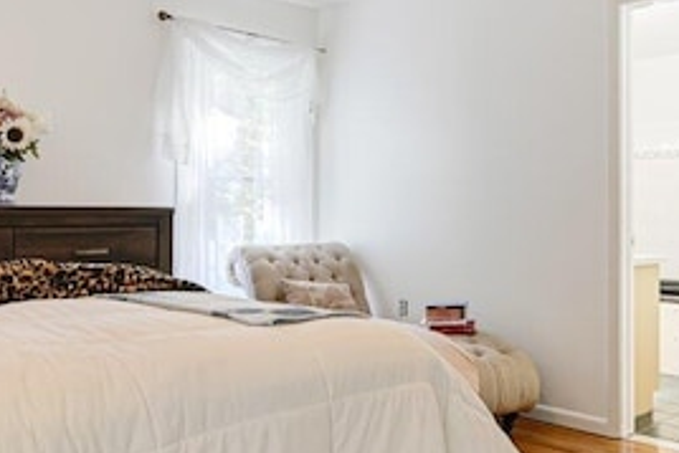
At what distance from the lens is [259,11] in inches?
199

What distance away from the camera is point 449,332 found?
4080mm

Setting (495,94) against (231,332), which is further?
(495,94)

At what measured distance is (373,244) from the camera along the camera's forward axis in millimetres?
5003

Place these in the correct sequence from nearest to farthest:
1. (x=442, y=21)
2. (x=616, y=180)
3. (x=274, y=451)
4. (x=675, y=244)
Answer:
(x=274, y=451) < (x=616, y=180) < (x=442, y=21) < (x=675, y=244)

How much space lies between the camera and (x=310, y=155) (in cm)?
530

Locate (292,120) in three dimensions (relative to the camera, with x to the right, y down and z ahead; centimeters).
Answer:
(-29, -72, 518)

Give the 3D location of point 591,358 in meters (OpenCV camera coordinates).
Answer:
(1.29, 0.67, 3.77)

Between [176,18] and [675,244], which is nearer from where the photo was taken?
[176,18]

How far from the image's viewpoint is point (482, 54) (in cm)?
429

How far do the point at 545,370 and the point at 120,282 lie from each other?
2330 mm

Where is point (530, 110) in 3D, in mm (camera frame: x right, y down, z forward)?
(1048, -635, 4036)

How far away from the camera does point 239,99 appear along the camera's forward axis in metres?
4.90

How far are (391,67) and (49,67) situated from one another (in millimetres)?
1966

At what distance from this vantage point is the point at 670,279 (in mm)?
5895

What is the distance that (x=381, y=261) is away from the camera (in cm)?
495

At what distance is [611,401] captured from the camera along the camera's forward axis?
12.1ft

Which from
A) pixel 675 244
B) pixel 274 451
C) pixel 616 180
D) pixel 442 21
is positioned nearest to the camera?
pixel 274 451

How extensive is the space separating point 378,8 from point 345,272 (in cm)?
172

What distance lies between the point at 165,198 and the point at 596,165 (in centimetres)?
249

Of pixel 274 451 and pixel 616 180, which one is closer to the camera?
pixel 274 451

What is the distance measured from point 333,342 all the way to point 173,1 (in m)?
3.59

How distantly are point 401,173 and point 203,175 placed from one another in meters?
1.20
